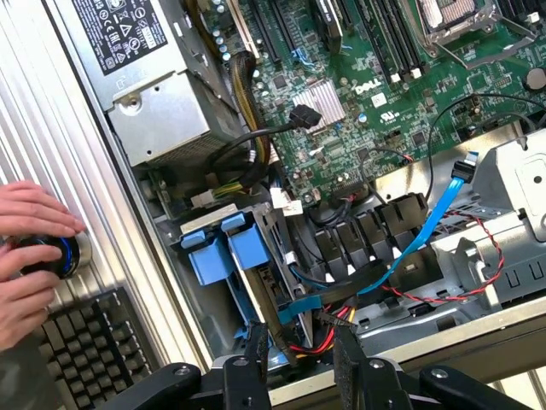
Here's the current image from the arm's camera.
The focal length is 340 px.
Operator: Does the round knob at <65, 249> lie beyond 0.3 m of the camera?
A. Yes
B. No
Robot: A.
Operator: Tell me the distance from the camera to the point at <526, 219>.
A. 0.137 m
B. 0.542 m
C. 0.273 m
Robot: C.
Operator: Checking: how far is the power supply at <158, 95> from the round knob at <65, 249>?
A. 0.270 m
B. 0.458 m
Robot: A.
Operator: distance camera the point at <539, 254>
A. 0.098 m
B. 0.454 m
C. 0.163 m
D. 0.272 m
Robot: D.
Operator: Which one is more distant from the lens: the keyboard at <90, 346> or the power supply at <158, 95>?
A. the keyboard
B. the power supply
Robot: A.
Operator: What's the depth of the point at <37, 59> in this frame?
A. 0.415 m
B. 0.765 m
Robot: A.
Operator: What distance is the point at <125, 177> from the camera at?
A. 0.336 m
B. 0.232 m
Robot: B.
